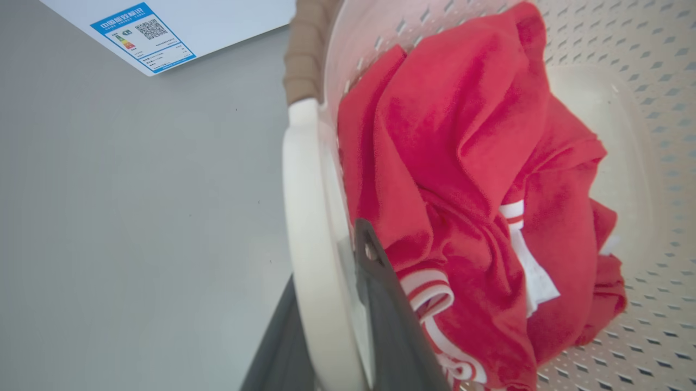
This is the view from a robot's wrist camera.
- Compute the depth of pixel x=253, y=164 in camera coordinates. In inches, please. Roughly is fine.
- 15 in
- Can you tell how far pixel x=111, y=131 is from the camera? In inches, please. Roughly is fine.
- 15 in
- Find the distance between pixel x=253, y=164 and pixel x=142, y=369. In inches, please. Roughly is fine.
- 13 in
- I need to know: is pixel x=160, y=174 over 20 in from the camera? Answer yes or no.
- no
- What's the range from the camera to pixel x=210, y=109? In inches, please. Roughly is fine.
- 15 in
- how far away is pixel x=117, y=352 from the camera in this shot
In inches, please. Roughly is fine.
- 15 in
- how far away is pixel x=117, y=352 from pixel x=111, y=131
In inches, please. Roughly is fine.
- 13 in
